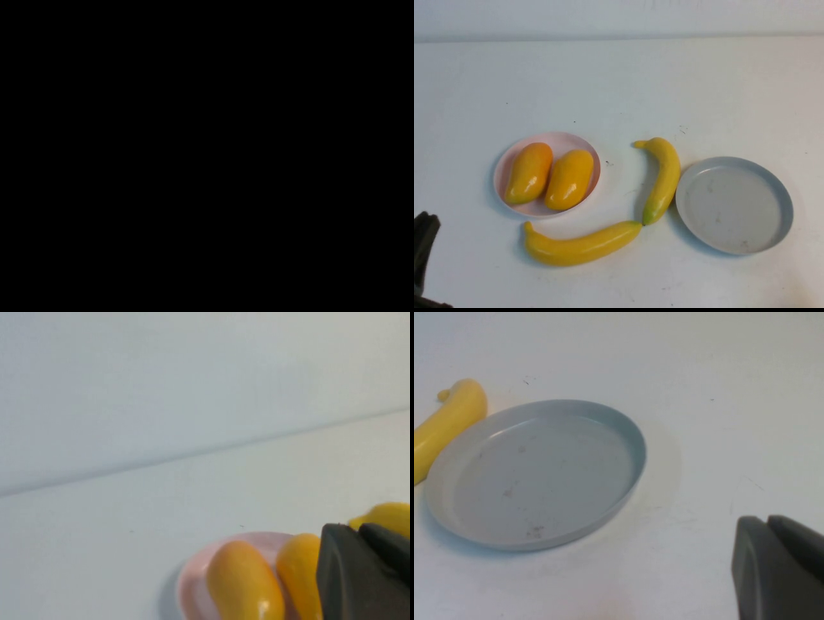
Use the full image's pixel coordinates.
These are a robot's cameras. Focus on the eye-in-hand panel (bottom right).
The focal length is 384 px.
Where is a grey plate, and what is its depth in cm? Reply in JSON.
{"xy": [542, 472], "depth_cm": 34.3}
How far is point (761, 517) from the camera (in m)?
0.288
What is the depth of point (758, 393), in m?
0.412
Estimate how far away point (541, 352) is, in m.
0.524
